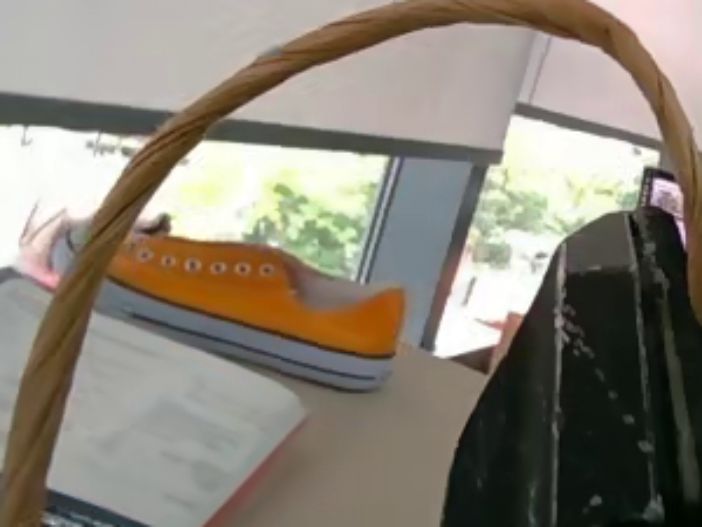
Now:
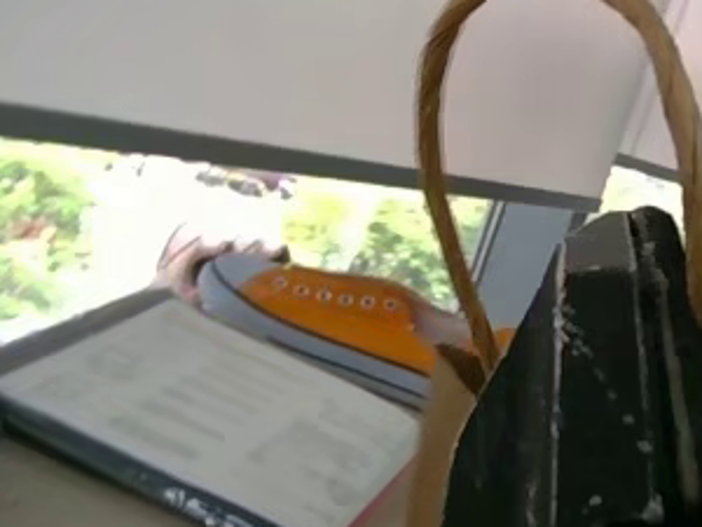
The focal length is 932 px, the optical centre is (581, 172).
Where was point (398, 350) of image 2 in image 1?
[277, 318]
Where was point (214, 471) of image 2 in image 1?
[56, 465]
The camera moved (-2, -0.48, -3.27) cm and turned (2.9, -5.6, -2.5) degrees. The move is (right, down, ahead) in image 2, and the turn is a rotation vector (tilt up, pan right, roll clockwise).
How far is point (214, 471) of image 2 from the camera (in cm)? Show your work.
In image 1: (56, 465)
Lens distortion: too large to triangulate
Estimated depth ≈ 49.3 cm
